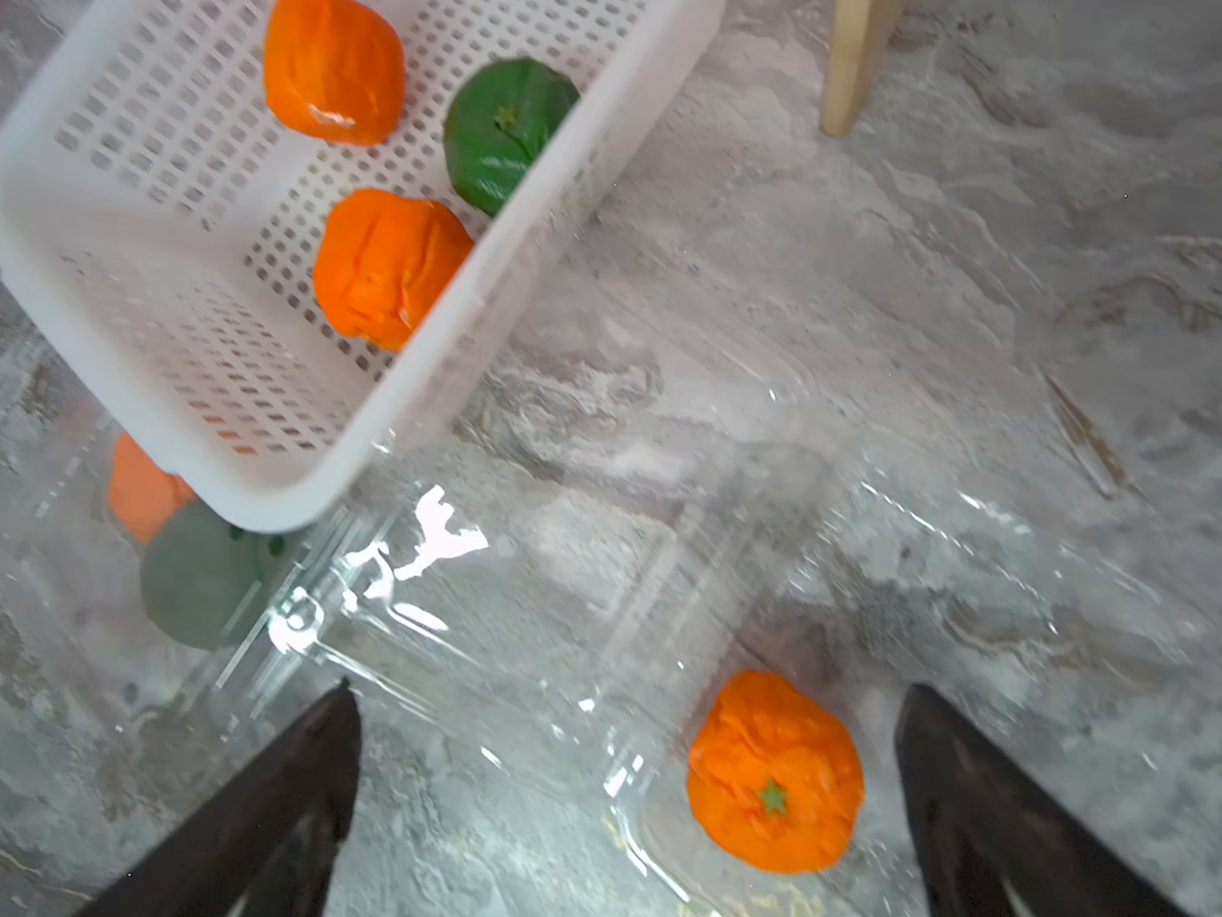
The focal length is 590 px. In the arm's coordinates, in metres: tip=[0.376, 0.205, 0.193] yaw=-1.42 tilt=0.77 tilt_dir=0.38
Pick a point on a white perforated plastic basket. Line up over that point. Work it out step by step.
White perforated plastic basket: at (151, 203)
Spot straight below the gripper: (708, 624)
Offset right in the image: about -0.295 m
Offset up in the image: about 0.203 m
Image right, in the arm's axes = (cos(yaw), sin(yaw)) = (cos(-1.42), sin(-1.42)) = (0.150, -0.989)
Image up, in the arm's axes = (-sin(yaw), cos(yaw)) = (0.989, 0.150)
Move = offset right * image right + offset up * image up = -0.295 * (0.150, -0.989) + 0.203 * (0.989, 0.150) = (0.157, 0.322) m
New position = tip + move = (0.376, 0.205) + (0.157, 0.322) = (0.533, 0.527) m
Distance to move = sqrt(0.157^2 + 0.322^2) = 0.358 m
Lined up already (within 0.02 m)? 0.358 >= 0.02, so no
